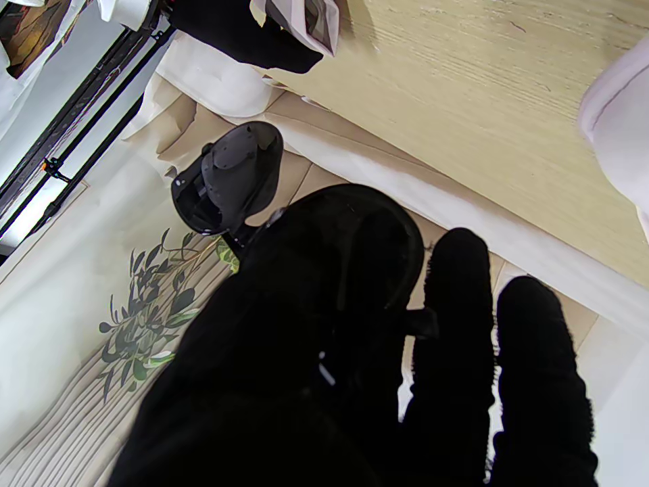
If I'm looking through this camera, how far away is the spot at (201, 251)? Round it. around 69 centimeters
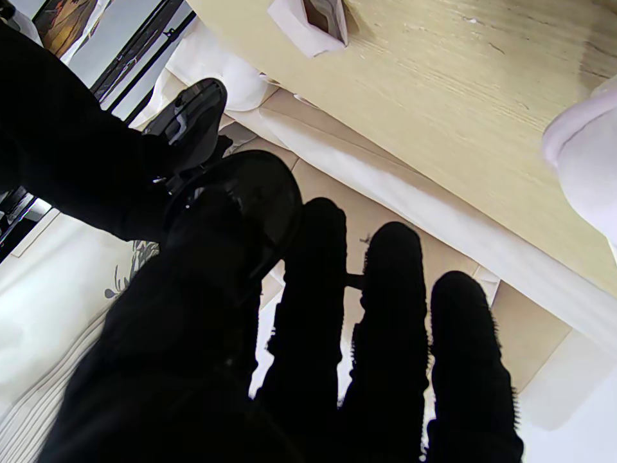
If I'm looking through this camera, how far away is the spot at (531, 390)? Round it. around 42 centimeters
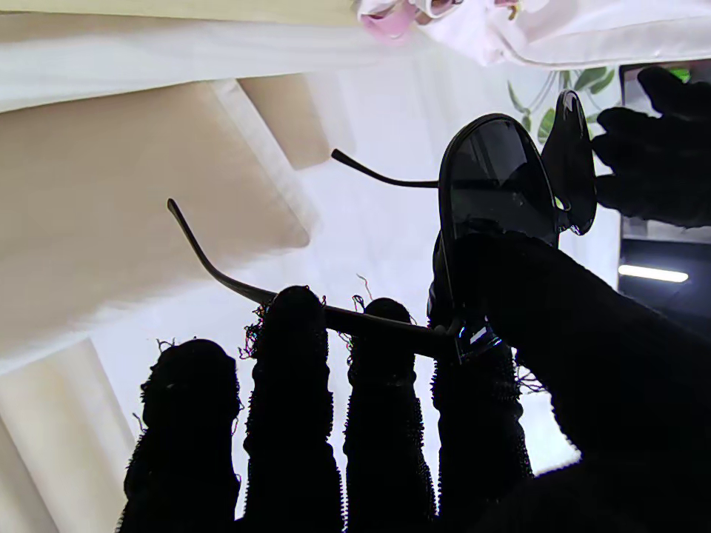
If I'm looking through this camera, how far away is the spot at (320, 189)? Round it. around 55 centimeters
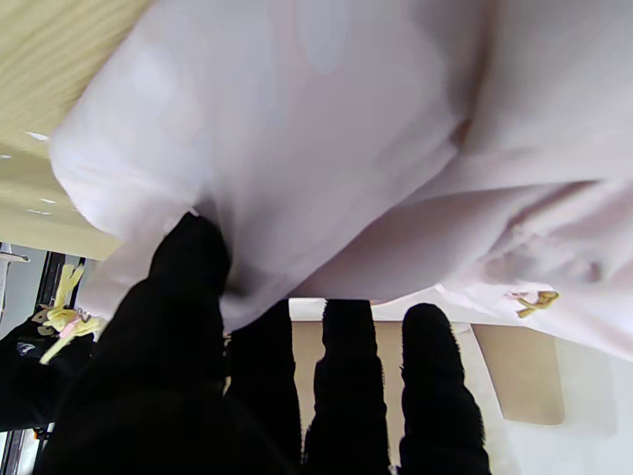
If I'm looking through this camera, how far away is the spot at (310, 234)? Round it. around 10 centimeters
